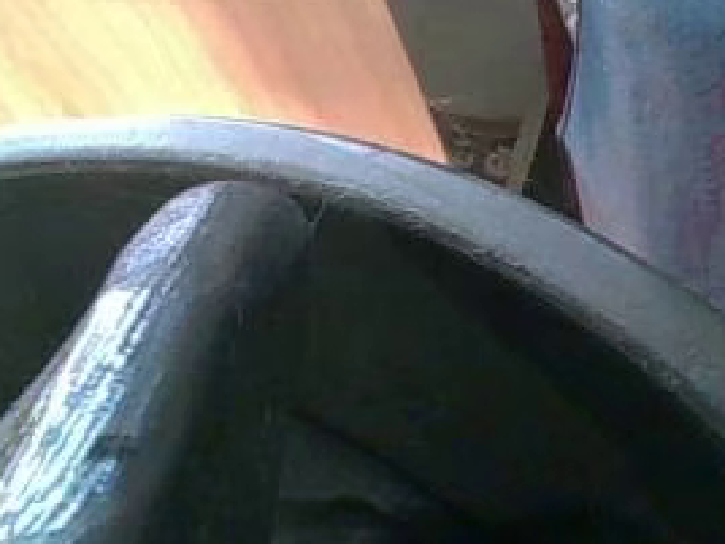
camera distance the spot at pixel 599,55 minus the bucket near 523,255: 23 cm.
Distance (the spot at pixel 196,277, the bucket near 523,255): 4 cm.
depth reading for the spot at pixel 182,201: 10 cm.
